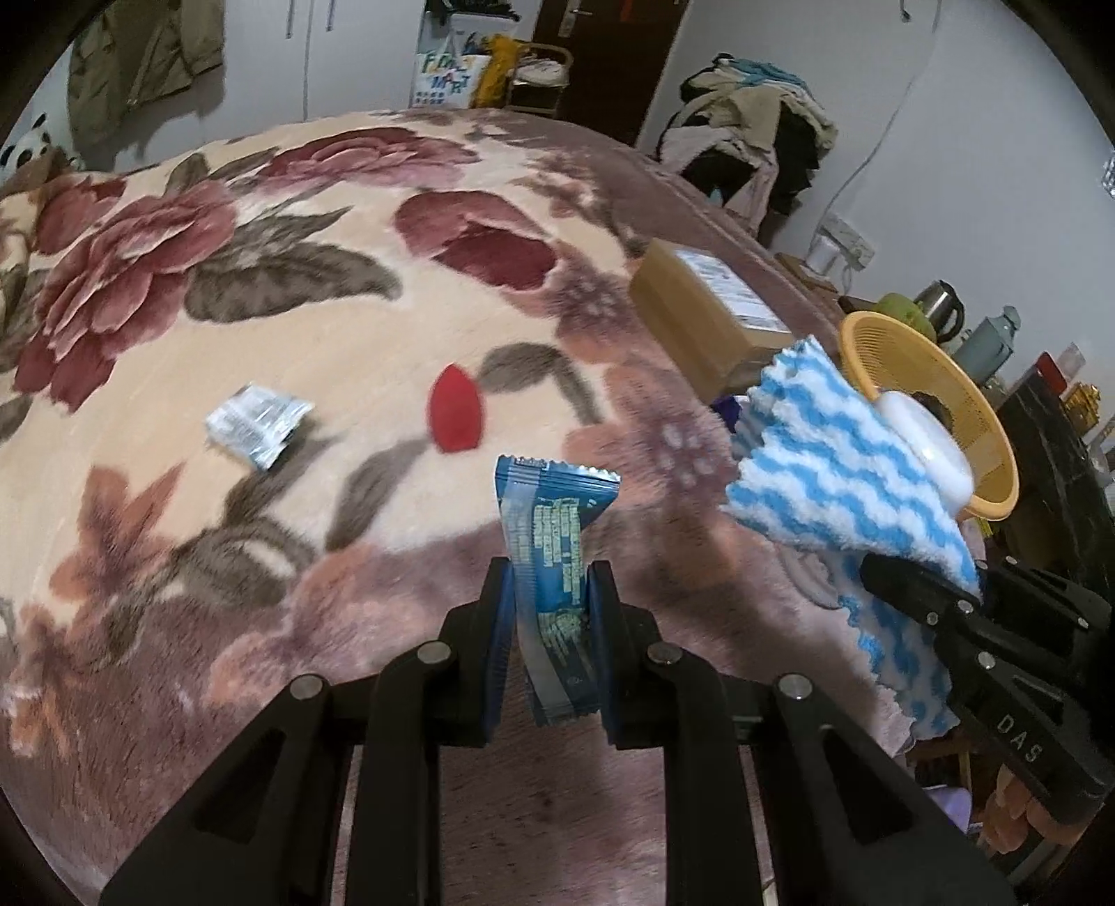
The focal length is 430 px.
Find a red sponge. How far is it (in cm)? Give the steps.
Location: (455, 412)
Endpoints: (456, 364), (456, 452)
Size in the image = 452 − 364 = 88 px
Real size ≈ 6.0 cm
Depth = focal length × real size ÷ size in the image = 430 × 6.0 ÷ 88 = 29.3 cm
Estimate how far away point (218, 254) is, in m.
0.36
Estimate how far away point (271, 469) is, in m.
0.23
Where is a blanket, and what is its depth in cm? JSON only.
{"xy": [208, 313], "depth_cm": 31.9}
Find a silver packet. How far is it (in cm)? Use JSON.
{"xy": [257, 421], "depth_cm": 22.3}
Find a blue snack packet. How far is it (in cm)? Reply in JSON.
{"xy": [553, 557], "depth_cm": 11.1}
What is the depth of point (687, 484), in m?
0.30
